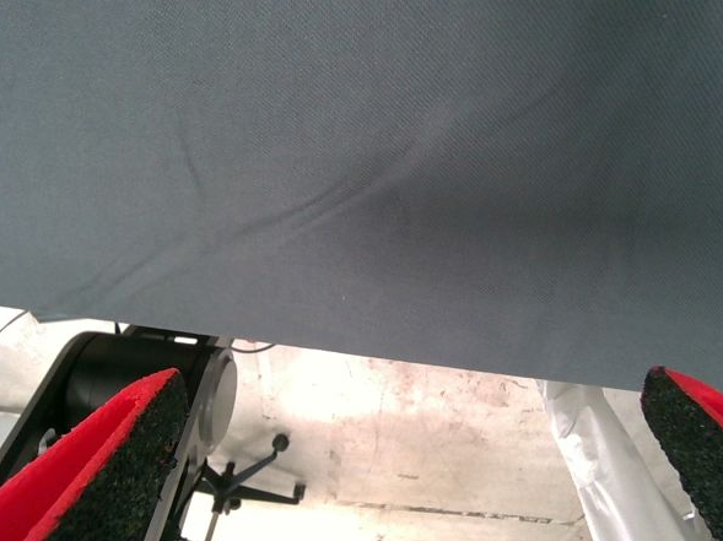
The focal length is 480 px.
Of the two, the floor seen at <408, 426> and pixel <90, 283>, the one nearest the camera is pixel <90, 283>.
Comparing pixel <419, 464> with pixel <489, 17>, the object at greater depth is pixel <419, 464>.
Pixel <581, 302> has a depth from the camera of 19.8 cm.
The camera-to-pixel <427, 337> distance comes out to 21.8 cm.
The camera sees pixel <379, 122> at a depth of 15.6 cm.
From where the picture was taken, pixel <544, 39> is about 13.6 cm away.
